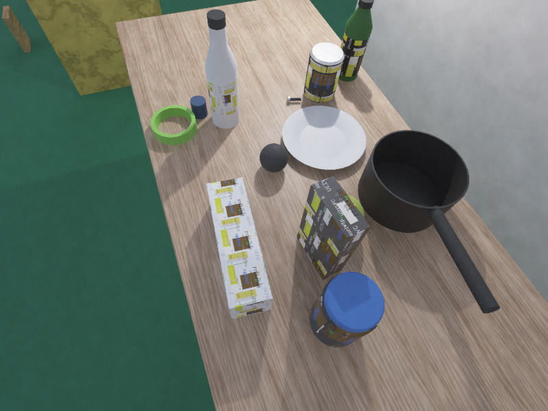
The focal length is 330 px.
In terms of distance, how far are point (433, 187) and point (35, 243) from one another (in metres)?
1.49

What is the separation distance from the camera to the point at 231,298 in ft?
1.52

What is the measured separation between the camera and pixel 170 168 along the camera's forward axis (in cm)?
65.5

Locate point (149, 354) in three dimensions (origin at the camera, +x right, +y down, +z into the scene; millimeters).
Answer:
(-444, 532, 1171)

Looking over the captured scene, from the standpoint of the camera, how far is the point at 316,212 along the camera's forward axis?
1.530 ft

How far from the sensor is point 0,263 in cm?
130.6

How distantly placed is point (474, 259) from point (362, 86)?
1.549ft

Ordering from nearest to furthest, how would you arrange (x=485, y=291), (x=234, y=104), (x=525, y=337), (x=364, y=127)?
1. (x=485, y=291)
2. (x=525, y=337)
3. (x=234, y=104)
4. (x=364, y=127)

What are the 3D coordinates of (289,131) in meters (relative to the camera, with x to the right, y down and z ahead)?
(0.033, -0.160, 0.705)

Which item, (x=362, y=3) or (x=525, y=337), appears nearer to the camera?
(x=525, y=337)

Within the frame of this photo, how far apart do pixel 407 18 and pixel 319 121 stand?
493 mm

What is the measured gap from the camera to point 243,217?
53.0cm

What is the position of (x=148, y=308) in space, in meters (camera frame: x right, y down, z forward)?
(-0.479, 0.393, 1.250)

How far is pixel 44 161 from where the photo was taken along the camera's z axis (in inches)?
61.62

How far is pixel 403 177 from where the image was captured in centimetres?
67.1

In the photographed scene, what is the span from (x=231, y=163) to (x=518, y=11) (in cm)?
65.9

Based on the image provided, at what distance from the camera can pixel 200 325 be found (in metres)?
0.51

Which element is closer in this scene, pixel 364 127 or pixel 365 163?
pixel 365 163

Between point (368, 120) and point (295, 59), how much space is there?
0.862 feet

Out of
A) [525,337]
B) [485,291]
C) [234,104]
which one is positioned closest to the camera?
[485,291]

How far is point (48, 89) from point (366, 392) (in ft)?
6.96

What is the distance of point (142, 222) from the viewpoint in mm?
1430
